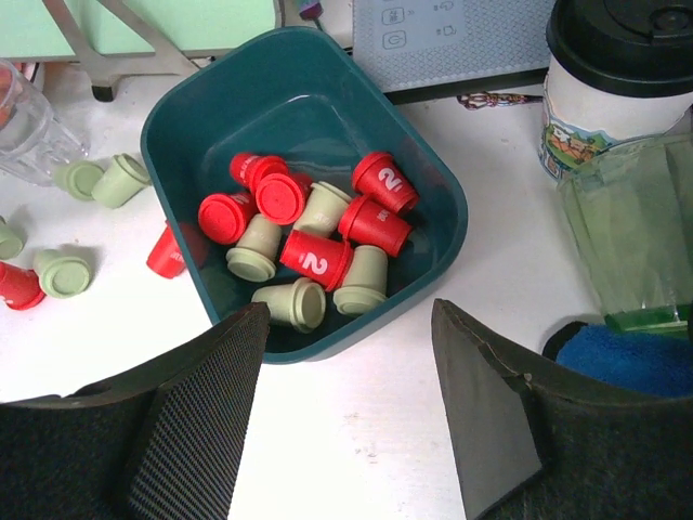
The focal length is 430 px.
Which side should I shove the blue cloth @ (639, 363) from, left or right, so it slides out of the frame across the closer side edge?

left

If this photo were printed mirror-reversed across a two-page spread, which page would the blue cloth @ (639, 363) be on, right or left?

left

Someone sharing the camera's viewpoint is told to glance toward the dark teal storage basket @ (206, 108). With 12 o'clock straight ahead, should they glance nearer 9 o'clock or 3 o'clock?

9 o'clock

